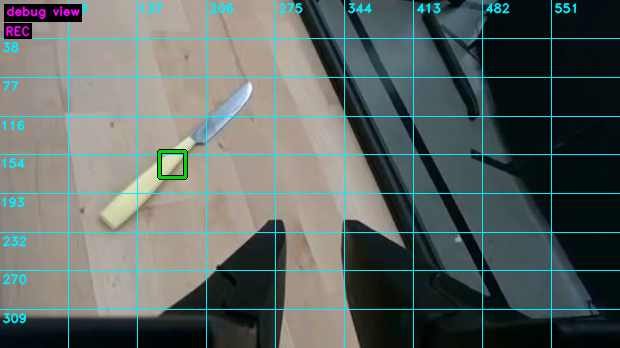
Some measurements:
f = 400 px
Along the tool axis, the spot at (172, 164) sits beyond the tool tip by 0.240 m.
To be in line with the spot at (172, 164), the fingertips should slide 0.101 m to the left.
